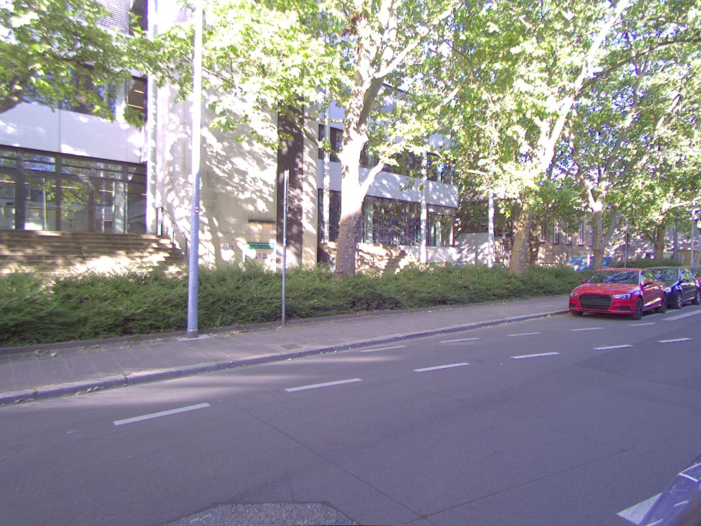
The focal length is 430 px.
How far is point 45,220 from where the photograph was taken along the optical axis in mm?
19864

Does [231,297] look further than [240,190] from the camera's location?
No

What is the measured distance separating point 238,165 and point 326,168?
5.31 m

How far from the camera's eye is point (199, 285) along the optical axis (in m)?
9.11

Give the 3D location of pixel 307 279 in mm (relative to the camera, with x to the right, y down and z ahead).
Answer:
(-1095, 403, 10942)

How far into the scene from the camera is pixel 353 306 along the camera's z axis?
11.1m

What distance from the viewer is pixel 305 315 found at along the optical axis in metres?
9.90

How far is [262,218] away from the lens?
1803 cm

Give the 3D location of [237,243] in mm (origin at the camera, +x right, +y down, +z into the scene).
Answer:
(-4525, -745, 17346)

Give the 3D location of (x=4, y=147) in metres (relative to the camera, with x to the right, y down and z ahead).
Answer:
(-13.27, -4.27, 16.43)

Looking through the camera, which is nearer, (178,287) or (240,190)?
(178,287)

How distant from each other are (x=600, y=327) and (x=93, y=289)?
35.5ft

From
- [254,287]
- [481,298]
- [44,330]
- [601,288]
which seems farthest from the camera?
[481,298]

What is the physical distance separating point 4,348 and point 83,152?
1426cm

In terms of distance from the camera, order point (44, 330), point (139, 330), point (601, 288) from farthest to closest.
1. point (601, 288)
2. point (139, 330)
3. point (44, 330)

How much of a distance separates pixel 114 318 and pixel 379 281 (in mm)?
6754

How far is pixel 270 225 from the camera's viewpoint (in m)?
18.3

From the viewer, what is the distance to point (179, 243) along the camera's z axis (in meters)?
16.4

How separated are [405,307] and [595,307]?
5.48 metres

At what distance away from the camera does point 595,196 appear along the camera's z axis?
27.6 metres

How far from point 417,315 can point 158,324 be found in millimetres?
6178

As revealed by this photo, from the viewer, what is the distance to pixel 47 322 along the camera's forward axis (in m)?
6.83

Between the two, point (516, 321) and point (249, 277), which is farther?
point (516, 321)
